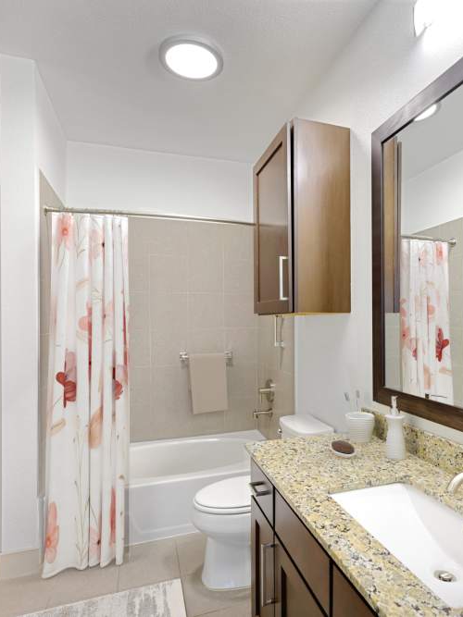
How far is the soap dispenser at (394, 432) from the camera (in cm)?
132.4
